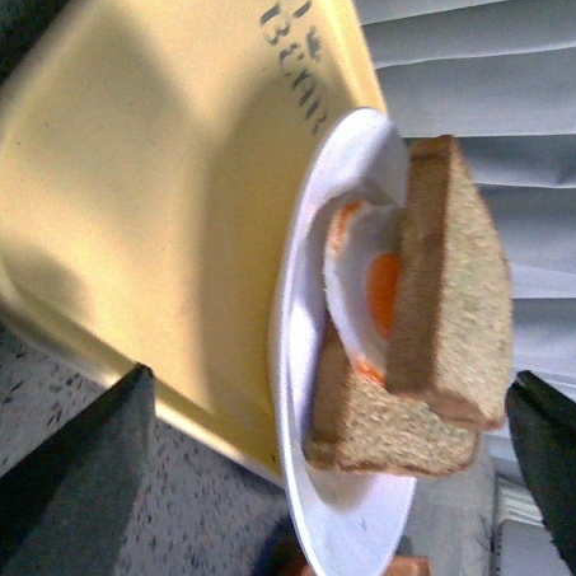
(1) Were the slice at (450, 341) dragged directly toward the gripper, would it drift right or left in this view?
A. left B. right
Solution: A
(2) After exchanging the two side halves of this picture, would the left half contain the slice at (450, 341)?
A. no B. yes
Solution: B
